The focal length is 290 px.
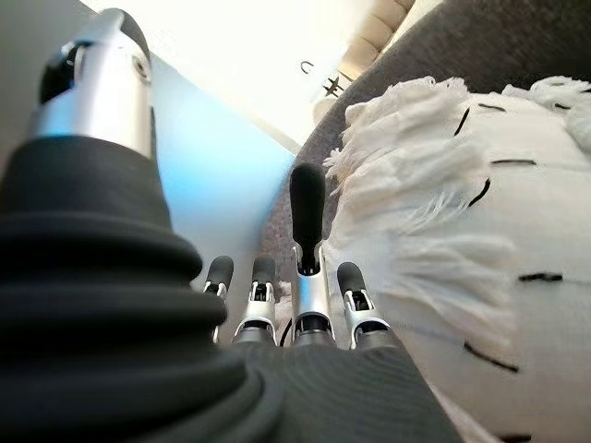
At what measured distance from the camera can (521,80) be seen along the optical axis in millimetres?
451

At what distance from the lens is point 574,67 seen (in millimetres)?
414

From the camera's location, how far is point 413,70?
50.1 centimetres

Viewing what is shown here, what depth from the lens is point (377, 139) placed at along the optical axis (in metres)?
0.268

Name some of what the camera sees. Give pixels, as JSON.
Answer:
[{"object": "cushion", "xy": [480, 240]}]

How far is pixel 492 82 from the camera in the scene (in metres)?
0.466
